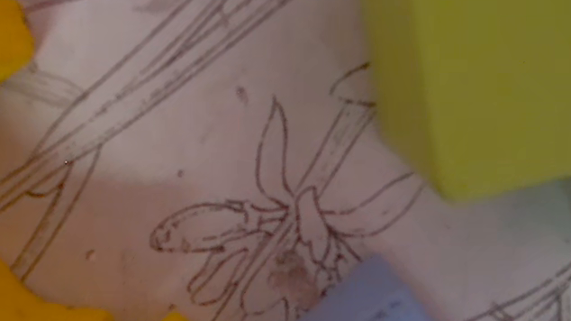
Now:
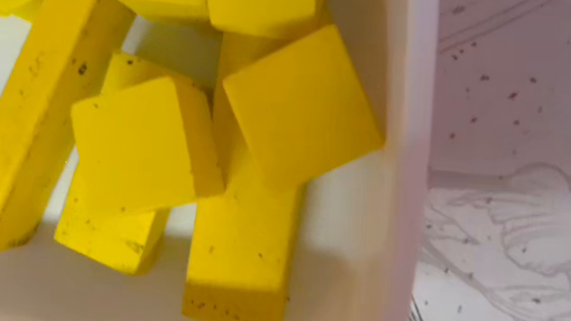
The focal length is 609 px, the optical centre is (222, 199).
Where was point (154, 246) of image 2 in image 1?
out of view
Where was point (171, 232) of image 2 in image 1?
out of view
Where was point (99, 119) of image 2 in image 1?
out of view
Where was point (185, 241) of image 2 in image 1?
out of view
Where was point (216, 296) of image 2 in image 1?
out of view
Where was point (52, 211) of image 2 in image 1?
out of view
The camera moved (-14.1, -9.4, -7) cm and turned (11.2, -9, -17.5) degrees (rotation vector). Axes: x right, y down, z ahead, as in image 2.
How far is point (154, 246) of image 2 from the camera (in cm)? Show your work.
In image 1: out of view, so can't triangulate
Depth: about 19.5 cm
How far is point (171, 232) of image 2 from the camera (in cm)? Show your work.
In image 1: out of view, so can't triangulate
Depth: about 20.3 cm
